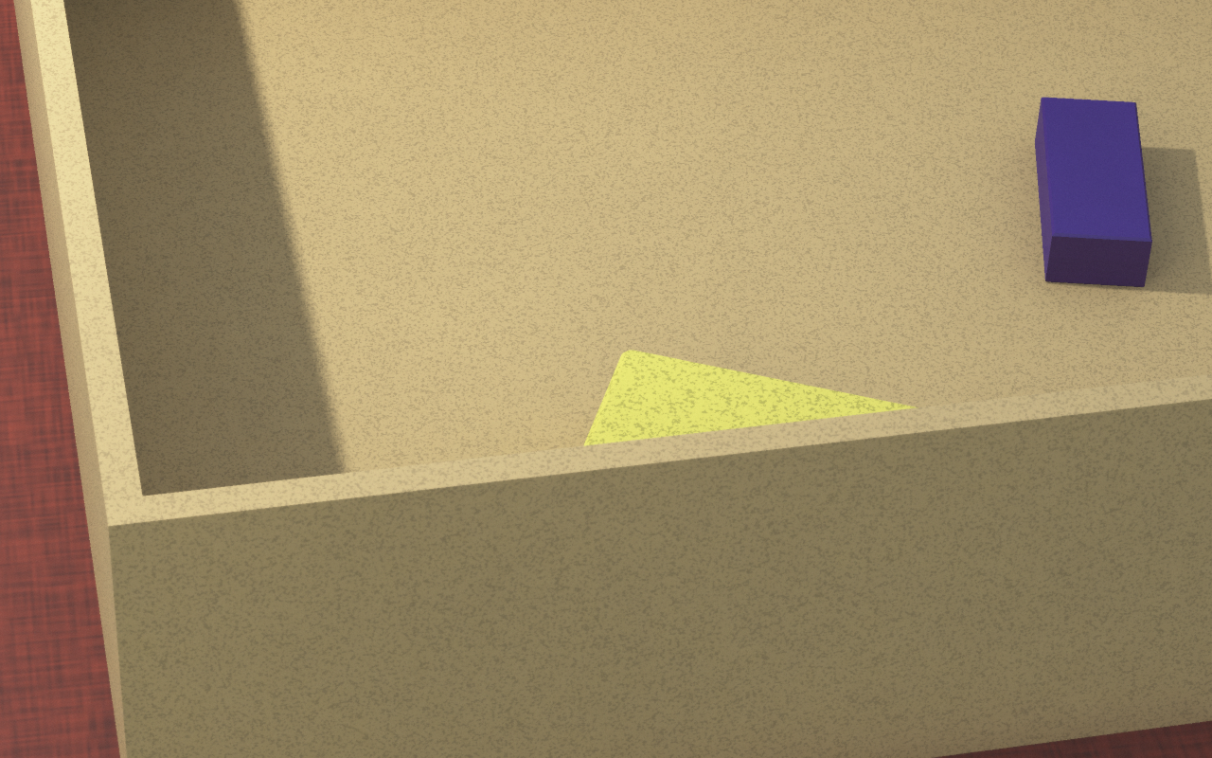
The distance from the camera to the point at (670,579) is 88 centimeters.
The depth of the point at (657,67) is 117 centimeters.
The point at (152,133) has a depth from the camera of 114 centimeters.
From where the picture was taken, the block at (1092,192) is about 110 centimeters away.
